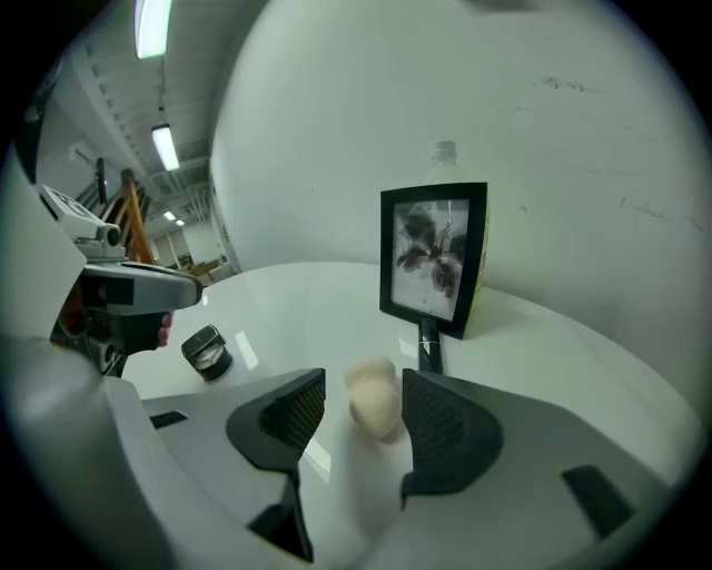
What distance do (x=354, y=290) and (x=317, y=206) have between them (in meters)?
0.330

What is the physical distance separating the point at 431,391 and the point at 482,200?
15.0 cm

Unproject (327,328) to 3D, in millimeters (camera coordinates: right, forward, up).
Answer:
(-43, 219, -57)

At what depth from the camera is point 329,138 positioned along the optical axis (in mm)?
340

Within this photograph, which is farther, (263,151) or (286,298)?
(263,151)

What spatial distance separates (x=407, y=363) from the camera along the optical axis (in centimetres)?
15.3

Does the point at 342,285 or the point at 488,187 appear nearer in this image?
the point at 488,187

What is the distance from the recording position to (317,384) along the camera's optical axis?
87mm

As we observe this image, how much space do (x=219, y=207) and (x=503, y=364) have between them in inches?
136.62

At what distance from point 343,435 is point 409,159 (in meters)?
0.383

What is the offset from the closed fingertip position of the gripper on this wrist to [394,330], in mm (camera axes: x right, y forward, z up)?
(48, 92, 0)

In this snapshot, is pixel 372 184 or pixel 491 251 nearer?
pixel 491 251

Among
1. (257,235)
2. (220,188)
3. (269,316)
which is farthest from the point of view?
(220,188)

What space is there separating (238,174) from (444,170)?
1.427 m

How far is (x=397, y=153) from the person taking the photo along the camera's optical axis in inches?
10.24

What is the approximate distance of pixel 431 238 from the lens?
16.3 centimetres

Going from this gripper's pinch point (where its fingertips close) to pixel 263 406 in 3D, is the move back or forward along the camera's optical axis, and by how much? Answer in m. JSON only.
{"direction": "back", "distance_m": 0.056}

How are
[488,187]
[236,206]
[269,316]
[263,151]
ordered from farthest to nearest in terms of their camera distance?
[236,206] → [263,151] → [269,316] → [488,187]

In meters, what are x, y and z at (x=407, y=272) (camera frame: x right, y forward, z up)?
(0.056, 0.192, 0.016)

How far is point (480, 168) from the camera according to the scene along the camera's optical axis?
0.187 m

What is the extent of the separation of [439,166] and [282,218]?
2.296 ft

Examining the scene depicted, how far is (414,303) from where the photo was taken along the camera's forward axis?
7.72 inches

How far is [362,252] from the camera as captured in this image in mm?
429

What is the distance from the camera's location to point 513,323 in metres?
0.162

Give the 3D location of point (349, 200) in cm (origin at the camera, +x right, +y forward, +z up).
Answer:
(-2.5, 38.8, 21.0)

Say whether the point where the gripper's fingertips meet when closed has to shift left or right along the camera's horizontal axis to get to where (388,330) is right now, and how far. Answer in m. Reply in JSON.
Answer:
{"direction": "right", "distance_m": 0.042}

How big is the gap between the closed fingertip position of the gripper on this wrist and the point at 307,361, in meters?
0.090
